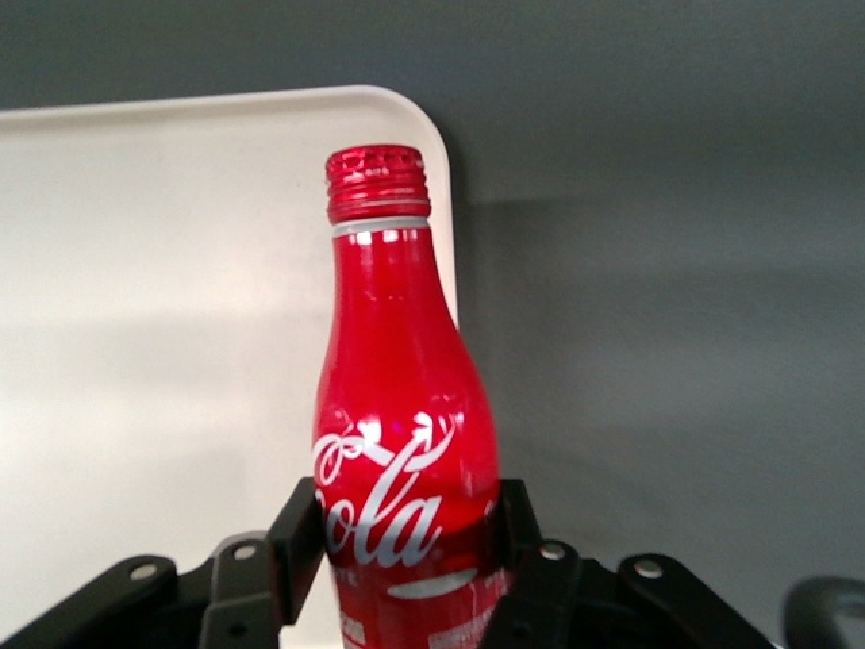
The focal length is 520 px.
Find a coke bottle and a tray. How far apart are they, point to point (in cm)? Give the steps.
Coke bottle: at (403, 440), depth ≈ 12.4 cm
Tray: at (166, 271), depth ≈ 22.2 cm
Gap in the image plane ≈ 12.0 cm
Depth gap = 22.2 - 12.4 = 9.8 cm
Distance = sqrt(gap in the image plane^2 + depth gap^2) = sqrt(12.0^2 + 9.8^2) = 15.5 cm
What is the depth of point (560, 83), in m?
0.208
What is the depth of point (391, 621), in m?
0.129
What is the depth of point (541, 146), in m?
0.211
